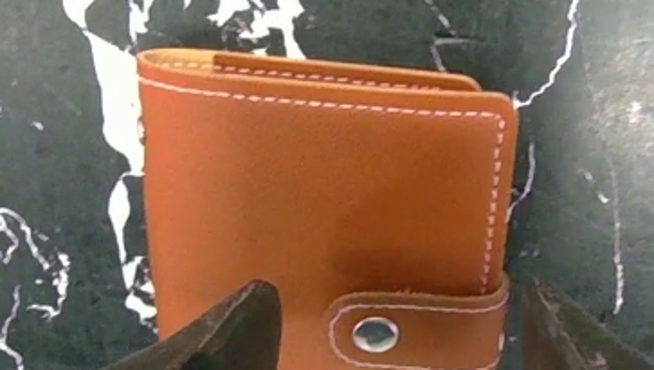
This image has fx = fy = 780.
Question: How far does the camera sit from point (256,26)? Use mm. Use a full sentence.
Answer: Relative to the camera, point (256,26) sits at a depth of 170 millimetres.

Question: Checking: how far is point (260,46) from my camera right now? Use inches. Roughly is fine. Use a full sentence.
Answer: Point (260,46) is at a depth of 7 inches.

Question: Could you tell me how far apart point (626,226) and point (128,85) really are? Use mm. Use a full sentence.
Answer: The Euclidean distance from point (626,226) to point (128,85) measures 116 millimetres.

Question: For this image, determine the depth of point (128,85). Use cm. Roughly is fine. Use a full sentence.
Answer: In this image, the depth of point (128,85) is roughly 18 centimetres.

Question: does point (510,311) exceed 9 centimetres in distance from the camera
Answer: yes

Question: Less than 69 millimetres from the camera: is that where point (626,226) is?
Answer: no

